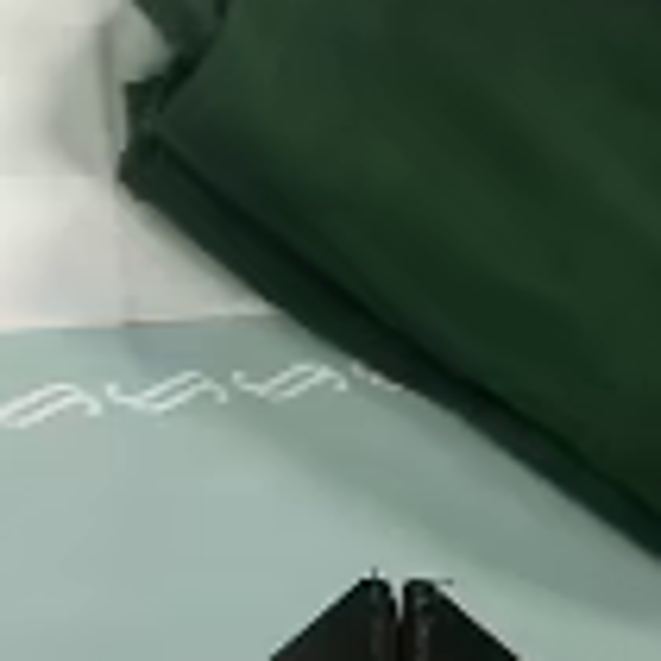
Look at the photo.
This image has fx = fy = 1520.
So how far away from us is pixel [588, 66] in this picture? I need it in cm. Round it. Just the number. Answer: 45
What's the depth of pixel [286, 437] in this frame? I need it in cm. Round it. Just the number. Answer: 40
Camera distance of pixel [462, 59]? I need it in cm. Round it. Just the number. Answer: 42
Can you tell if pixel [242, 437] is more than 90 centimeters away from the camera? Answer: no
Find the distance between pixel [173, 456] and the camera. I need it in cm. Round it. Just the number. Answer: 39
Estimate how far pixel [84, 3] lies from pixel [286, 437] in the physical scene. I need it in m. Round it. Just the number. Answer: 0.12
